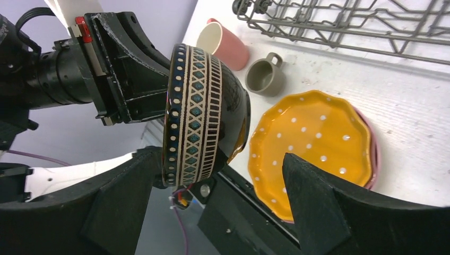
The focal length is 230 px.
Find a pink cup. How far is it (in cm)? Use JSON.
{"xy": [225, 45], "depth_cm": 46.3}
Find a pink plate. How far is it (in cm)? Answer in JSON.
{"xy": [373, 154], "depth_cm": 28.0}
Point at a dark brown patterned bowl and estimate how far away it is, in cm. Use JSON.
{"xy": [204, 114], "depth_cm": 14.1}
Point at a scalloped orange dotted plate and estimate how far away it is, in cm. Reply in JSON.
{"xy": [313, 143], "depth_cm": 34.4}
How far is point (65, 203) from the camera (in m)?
0.07
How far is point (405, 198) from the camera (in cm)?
29.8
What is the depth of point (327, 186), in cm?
8.8
